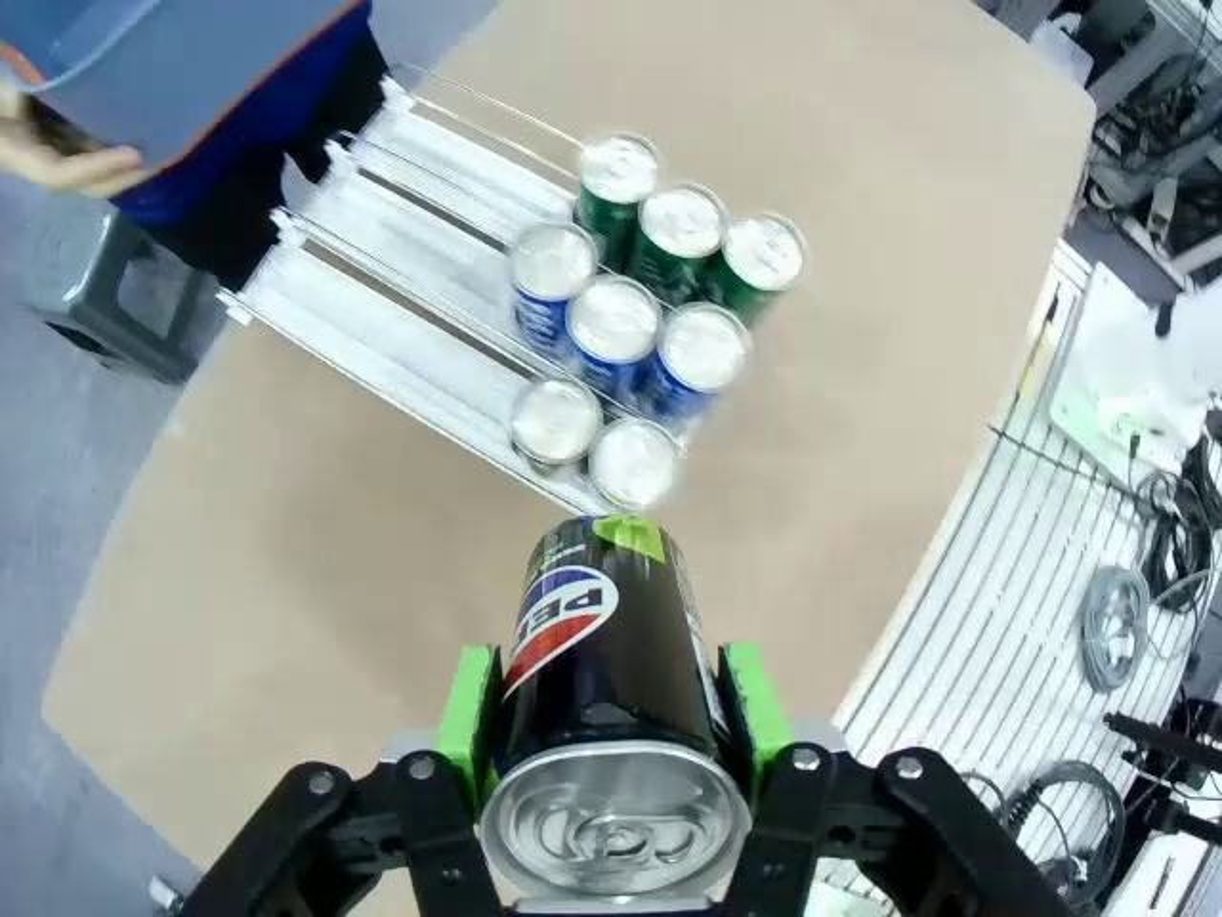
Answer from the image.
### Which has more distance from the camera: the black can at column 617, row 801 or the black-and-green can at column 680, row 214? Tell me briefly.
Farther: the black-and-green can

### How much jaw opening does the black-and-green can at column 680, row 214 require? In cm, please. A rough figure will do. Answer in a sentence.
It's about 5 centimetres across.

